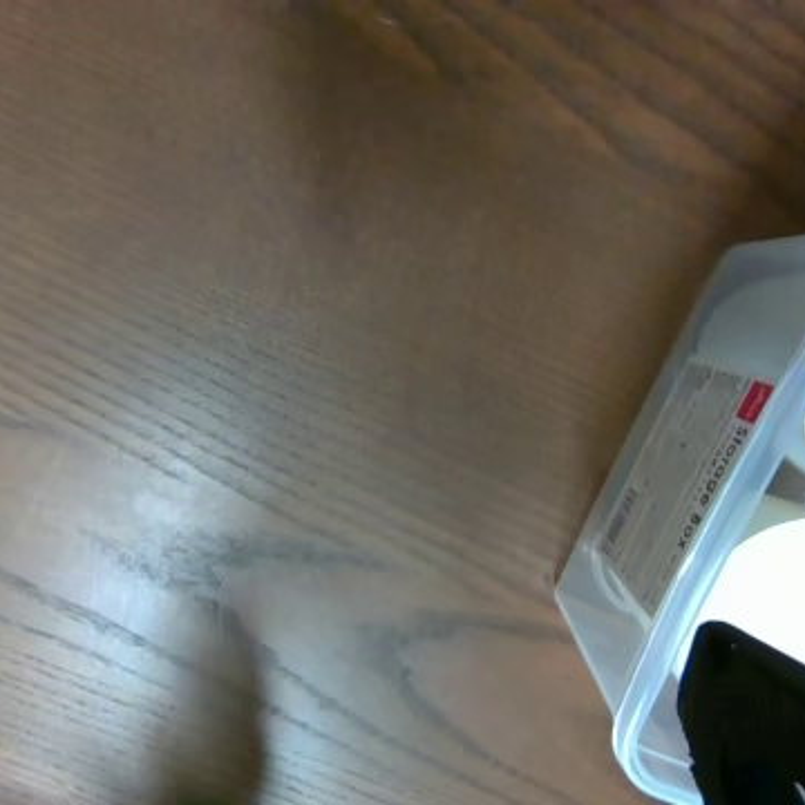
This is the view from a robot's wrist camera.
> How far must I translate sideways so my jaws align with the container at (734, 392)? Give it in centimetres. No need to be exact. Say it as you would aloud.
right thirteen centimetres
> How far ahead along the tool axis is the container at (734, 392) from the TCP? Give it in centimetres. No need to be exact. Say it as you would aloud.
thirteen centimetres
